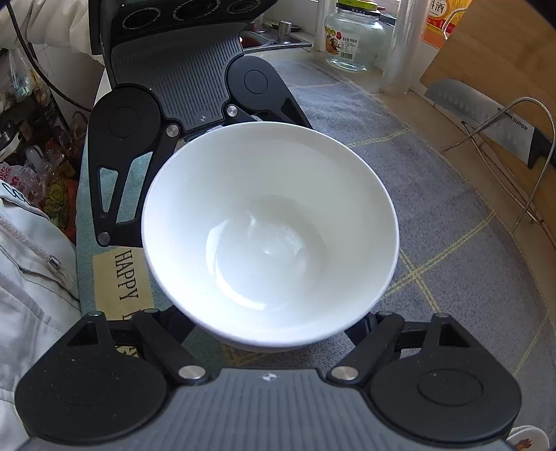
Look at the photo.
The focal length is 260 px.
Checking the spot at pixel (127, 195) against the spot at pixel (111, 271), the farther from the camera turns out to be the spot at pixel (127, 195).
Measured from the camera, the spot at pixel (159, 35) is ten centimetres away.
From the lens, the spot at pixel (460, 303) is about seventeen centimetres away.
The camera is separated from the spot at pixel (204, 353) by sixteen centimetres.
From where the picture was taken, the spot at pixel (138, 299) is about eighteen centimetres away.
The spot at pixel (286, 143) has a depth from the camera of twelve centimetres.
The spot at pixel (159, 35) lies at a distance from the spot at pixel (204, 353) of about nineteen centimetres.
